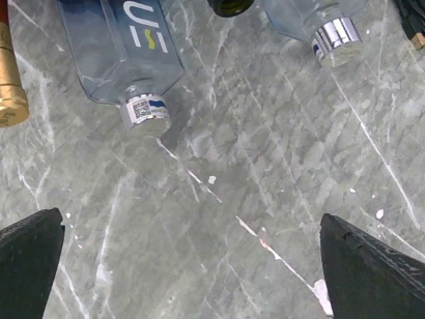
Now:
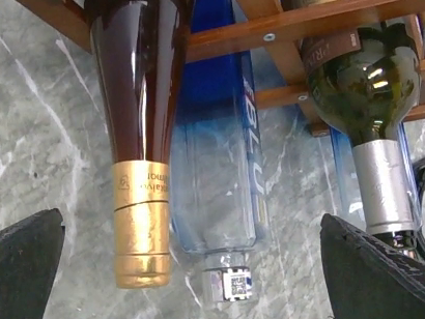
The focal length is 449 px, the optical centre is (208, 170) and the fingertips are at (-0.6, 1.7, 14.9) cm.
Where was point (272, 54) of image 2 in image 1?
out of view
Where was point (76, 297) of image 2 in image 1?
[65, 181]
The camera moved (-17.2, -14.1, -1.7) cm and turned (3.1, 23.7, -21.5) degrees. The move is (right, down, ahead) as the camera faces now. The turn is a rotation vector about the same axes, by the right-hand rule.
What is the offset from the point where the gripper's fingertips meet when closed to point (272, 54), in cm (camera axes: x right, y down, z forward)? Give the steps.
In image 1: out of view, so can't triangulate
Depth by eye ≈ 31.0 cm
Right of the camera = (x - centre x) · depth / focal length = (272 - 208) · 31.0 / 449 = 4.4 cm
Down from the camera = (y - centre y) · depth / focal length = (54 - 170) · 31.0 / 449 = -8.0 cm
Offset = (right, down, depth) - fingertips = (4.4, -8.0, 31.0) - (-0.6, 1.7, 14.9) = (5.0, -9.7, 16.1) cm
Between the fingers? no
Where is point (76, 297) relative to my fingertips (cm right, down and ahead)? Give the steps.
In image 1: (65, 181)
Lens distortion: small
With the camera's turn undone = (65, 181) rotated by (-3.1, -23.7, 21.5) degrees = (-179, 103)
Disparity in x = -179 - 76 = -255 px
Pixels from centre = -179 - 208 = -387 px
Depth = (focal length · move right - pixels from centre · move ahead) / disparity = (449 · (-17.2) - (-387) · (-1.7)) / (-255) = (-7722.8 - 657.9) / (-255) = -8380.7 / (-255) = 32.9 cm
Right of the camera = (x - centre x) · depth / focal length = (76 - 208) · 32.9 / 449 = -9.7 cm
Down from the camera = (y - centre y) · depth / focal length = (297 - 170) · 32.9 / 449 = 9.3 cm
Offset = (right, down, depth) - fingertips = (-9.7, 9.3, 32.9) - (-0.6, 1.7, 14.9) = (-9.1, 7.6, 18.0) cm
Between the fingers? no
